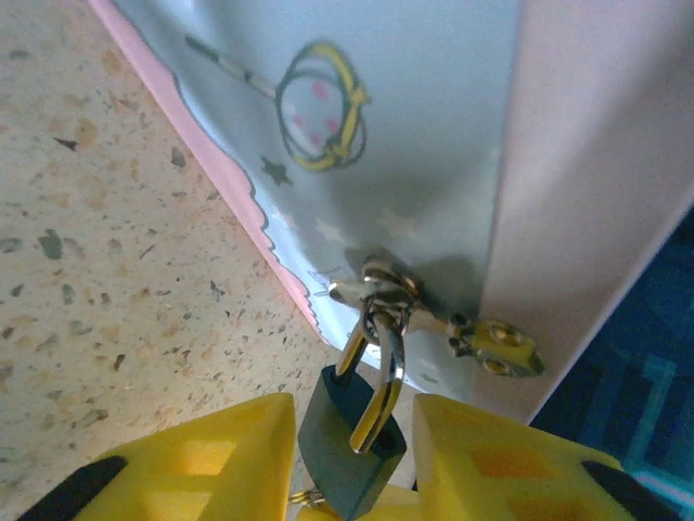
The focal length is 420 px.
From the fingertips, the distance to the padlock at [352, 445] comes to 8 millimeters.
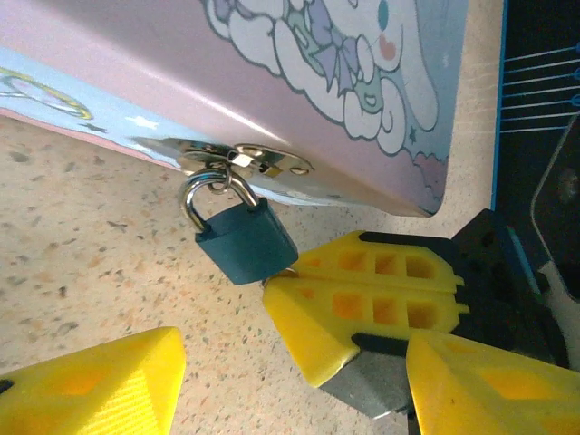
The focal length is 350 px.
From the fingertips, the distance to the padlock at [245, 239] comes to 33 millimeters.
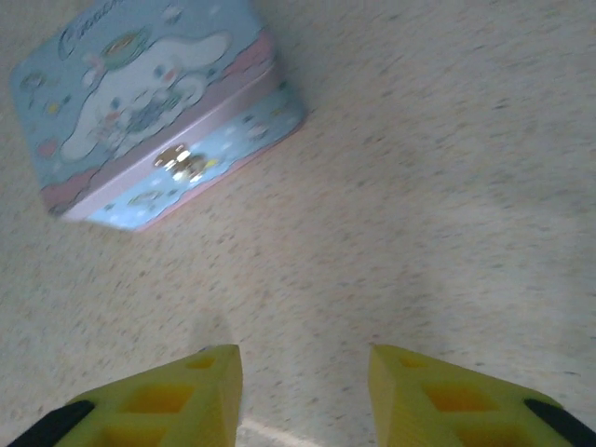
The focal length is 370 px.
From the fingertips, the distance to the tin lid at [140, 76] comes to 208 millimeters.
